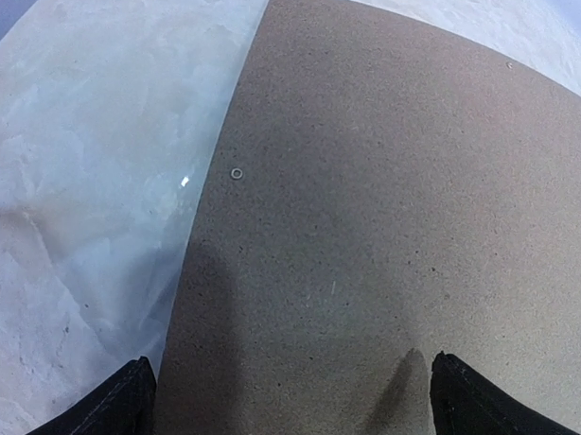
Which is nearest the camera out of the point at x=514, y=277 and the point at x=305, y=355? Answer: The point at x=305, y=355.
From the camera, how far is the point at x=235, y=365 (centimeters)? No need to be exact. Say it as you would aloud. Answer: Ten centimetres.
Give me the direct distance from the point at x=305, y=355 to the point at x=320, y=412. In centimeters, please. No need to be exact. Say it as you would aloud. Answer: Two centimetres.
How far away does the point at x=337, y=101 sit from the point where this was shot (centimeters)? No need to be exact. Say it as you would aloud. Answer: Thirteen centimetres.
